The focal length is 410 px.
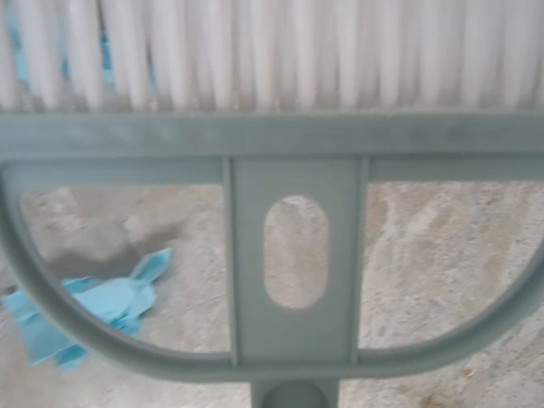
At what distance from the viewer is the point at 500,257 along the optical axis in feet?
0.63

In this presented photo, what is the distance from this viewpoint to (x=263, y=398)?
0.268 feet

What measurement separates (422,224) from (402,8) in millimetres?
136

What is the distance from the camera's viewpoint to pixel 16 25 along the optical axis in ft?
0.25

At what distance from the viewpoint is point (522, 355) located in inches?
7.59

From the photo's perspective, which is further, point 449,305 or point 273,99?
point 449,305

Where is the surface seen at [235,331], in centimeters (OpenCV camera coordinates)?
(-0.7, 2.4, 7.9)

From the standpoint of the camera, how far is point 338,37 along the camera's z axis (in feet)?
0.24

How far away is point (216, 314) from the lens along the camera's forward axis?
19.9cm

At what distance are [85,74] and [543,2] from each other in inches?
3.22

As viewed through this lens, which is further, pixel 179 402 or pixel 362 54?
pixel 179 402

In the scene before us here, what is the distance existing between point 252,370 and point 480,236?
154 mm

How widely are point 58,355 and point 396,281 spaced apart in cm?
16.3

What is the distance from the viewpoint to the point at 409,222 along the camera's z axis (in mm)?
193

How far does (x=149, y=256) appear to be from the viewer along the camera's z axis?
186mm

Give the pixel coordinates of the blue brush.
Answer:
(288, 138)

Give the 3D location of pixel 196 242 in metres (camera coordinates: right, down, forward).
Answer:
(-0.037, 0.019, 0.198)
